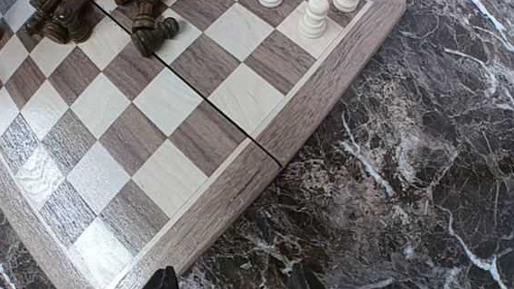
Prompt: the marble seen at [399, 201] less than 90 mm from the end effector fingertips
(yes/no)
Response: no

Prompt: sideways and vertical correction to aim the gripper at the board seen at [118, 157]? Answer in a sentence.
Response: 63 mm to the left and 2 mm up should do it.

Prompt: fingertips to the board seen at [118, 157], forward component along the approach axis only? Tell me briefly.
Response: Estimated 76 mm.

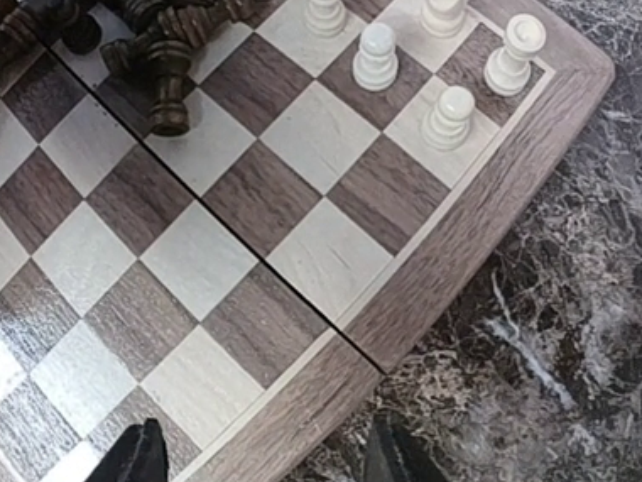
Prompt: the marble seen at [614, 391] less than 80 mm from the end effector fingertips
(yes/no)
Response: no

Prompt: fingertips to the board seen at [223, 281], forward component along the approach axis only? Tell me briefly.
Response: Estimated 88 mm.

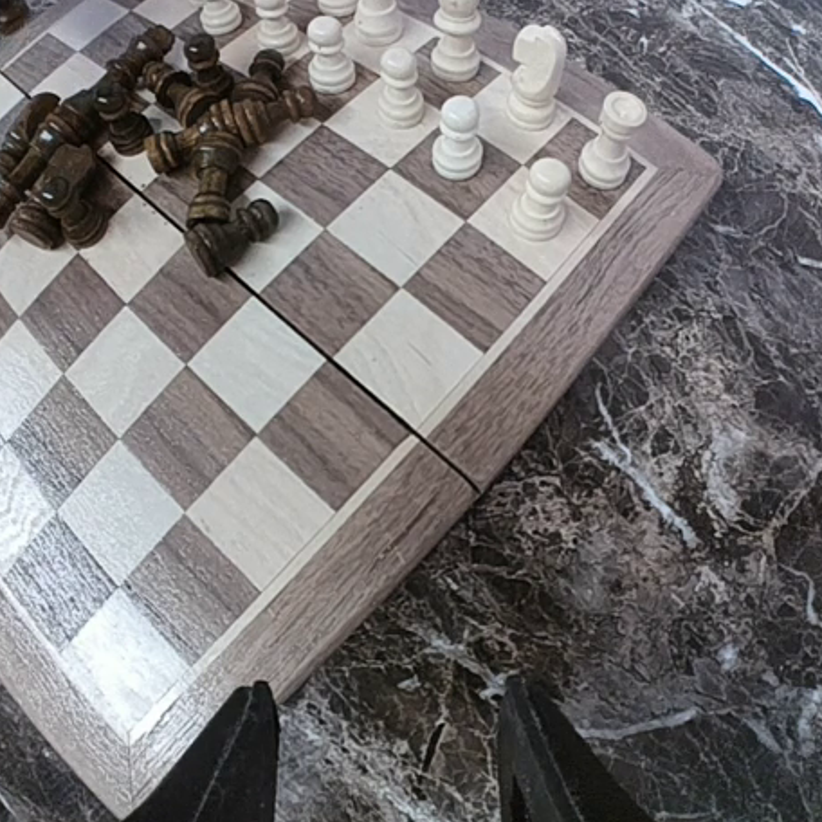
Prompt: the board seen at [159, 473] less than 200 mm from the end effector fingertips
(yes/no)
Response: yes

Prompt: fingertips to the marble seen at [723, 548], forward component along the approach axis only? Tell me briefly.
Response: Estimated 76 mm.

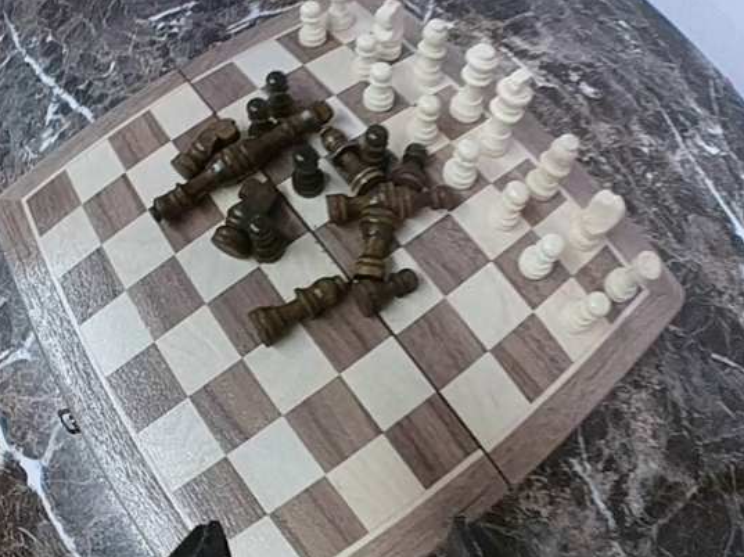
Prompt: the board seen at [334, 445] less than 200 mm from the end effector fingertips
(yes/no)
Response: yes

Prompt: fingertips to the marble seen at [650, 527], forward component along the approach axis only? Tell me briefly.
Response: Estimated 65 mm.

